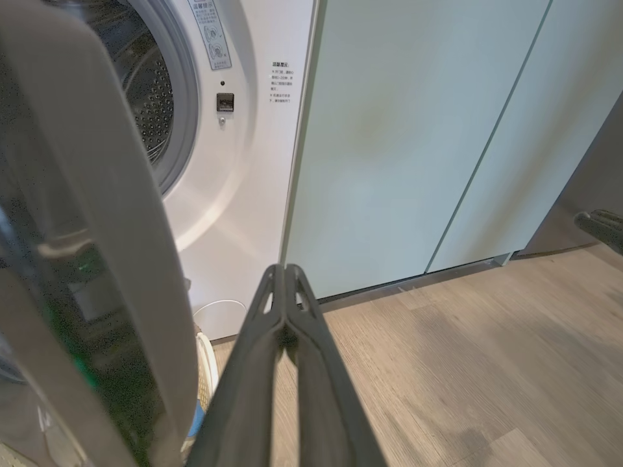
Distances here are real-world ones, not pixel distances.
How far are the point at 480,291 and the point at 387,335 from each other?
0.365 meters

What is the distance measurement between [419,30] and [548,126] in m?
0.457

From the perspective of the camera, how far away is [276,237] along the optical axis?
1.715 ft

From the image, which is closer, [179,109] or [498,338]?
[179,109]

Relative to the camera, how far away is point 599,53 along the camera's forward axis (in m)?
0.625

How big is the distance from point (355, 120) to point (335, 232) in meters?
0.206

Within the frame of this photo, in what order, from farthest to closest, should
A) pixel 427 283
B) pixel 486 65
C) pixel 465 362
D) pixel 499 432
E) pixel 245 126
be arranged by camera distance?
pixel 427 283 > pixel 465 362 > pixel 499 432 > pixel 486 65 > pixel 245 126

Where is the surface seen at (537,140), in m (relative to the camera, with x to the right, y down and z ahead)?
(0.487, -0.201, 0.709)

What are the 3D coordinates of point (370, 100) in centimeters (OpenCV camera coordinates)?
(8.1, -18.5, 44.8)

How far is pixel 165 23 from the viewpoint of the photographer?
0.984ft

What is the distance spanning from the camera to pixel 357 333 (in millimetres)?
752

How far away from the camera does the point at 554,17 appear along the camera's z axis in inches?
20.39

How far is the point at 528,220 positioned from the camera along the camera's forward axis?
0.926 m

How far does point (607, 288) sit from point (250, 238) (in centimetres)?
119.4

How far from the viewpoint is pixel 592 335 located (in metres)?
0.871

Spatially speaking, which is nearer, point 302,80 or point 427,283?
point 302,80

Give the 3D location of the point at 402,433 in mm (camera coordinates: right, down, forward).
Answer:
(161, 356, 578)

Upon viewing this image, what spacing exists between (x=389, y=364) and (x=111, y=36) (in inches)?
28.48

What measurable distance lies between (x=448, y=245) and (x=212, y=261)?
0.578m

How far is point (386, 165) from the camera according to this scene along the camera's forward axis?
0.542m

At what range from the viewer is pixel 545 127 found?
0.692 meters

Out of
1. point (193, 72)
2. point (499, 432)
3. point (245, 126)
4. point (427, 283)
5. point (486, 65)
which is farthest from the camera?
point (427, 283)

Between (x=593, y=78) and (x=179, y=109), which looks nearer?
(x=179, y=109)
